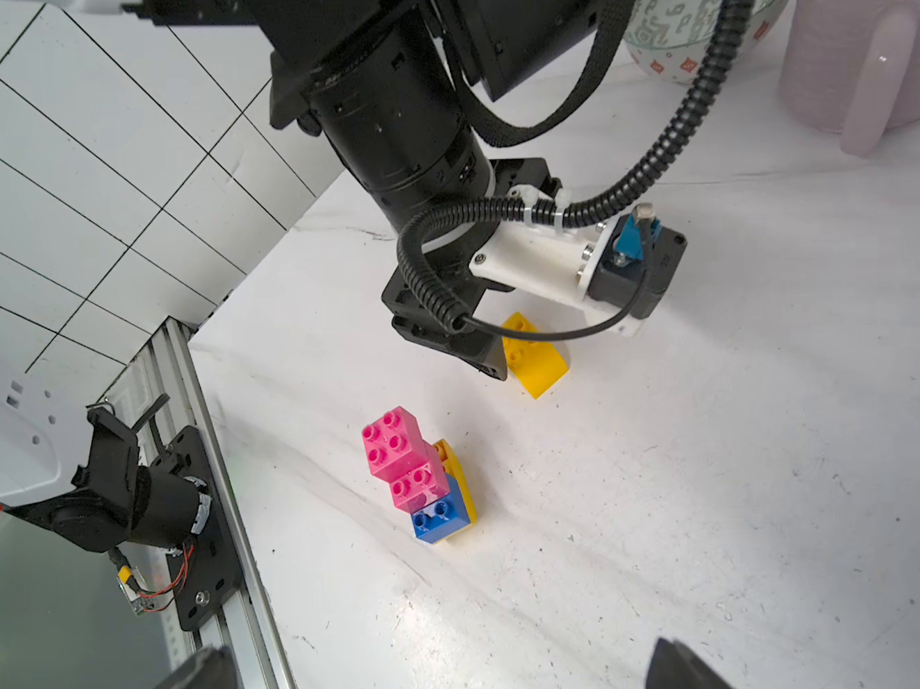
**What sign is the mug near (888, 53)'s horizontal offset from centre if leftward counts as positive, negative or positive?**
Negative

**Swiping the mug away from the gripper: left or right, from the camera's view?**
Right

